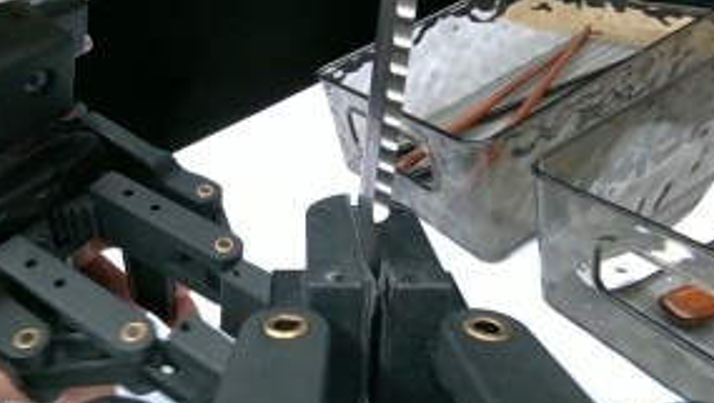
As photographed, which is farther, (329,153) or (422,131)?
(329,153)

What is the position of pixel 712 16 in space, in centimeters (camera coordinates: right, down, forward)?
(18.4, -9.7, 30.3)

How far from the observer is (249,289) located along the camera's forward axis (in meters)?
0.14

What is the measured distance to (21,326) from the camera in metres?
0.11

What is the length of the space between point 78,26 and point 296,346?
0.13 meters

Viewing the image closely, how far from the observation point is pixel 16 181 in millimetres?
138

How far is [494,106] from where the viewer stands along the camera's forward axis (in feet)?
1.35

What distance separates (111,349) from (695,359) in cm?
19.4

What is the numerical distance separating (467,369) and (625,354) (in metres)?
0.20

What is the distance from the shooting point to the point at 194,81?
29.37 inches

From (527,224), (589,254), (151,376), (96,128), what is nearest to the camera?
(151,376)

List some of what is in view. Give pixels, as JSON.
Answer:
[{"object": "metal knife", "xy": [394, 48]}]

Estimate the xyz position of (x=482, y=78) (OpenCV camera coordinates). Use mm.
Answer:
(99, -98, 447)

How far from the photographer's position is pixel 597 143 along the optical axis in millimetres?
247

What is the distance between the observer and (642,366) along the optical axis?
22.9 centimetres

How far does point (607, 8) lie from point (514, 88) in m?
0.12

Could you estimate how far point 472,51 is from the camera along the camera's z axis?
431 mm

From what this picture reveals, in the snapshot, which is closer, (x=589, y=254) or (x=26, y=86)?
(x=26, y=86)
